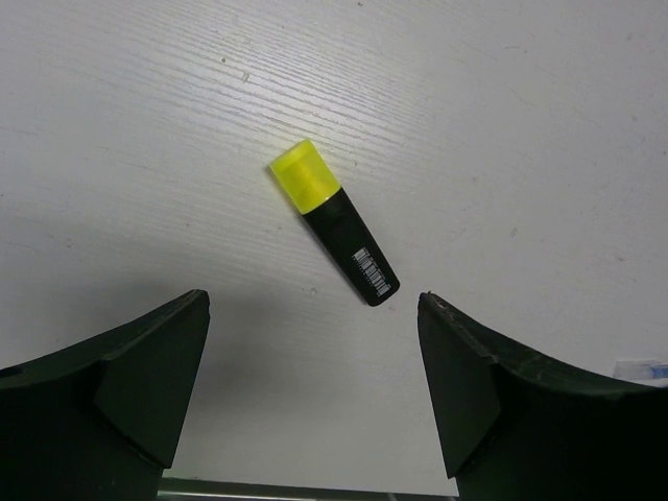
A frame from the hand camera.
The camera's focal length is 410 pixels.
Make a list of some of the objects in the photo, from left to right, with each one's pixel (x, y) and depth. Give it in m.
- yellow and black highlighter: [320, 199]; 0.222 m
- clear plastic object: [655, 372]; 0.334 m

